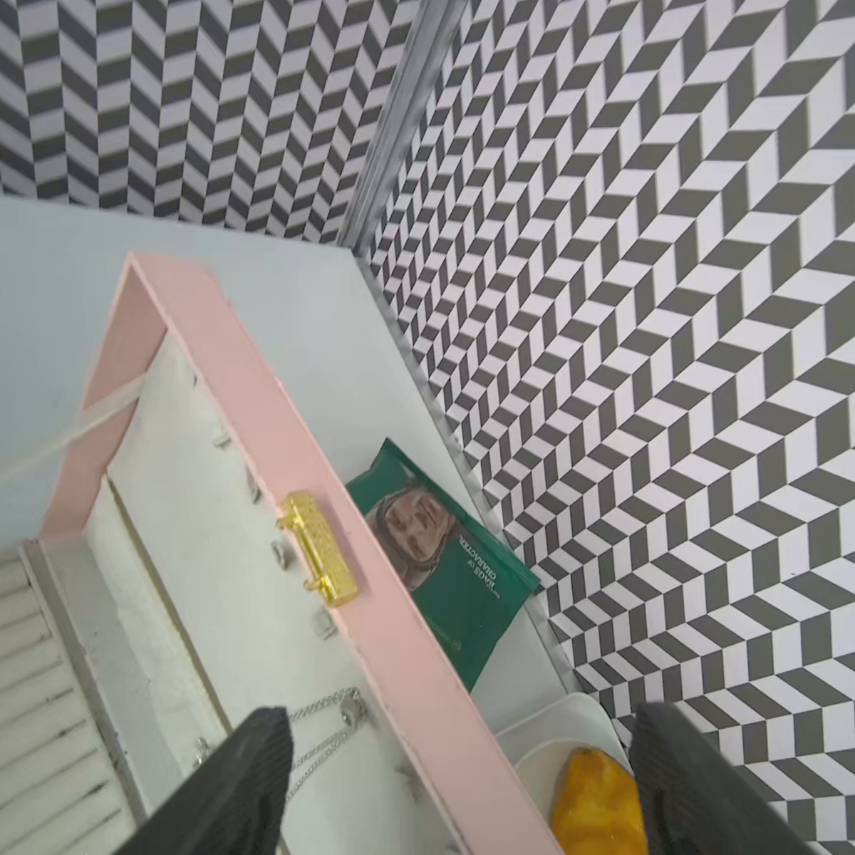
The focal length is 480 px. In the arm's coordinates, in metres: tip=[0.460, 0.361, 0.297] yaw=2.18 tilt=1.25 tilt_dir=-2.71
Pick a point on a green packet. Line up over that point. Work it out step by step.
Green packet: at (442, 571)
Spot straight below the gripper: (203, 838)
Gap right in the image ≈ 0.152 m
Gap up in the image ≈ 0.192 m
Image right, in the arm's axes = (cos(yaw), sin(yaw)) = (cos(2.18), sin(2.18)) = (-0.572, 0.820)
Image up, in the arm's axes = (-sin(yaw), cos(yaw)) = (-0.820, -0.572)
Move = gap right × image right + gap up × image up = 0.152 × (-0.572, 0.820) + 0.192 × (-0.820, -0.572) = (-0.244, 0.015) m
Goal = tip + move = (0.460, 0.361) + (-0.244, 0.015) = (0.216, 0.376) m
Distance to move = √((-0.244)² + 0.015²) = 0.244 m
Lined up before moving (within 0.02 m)? 0.244 ≥ 0.02, so no
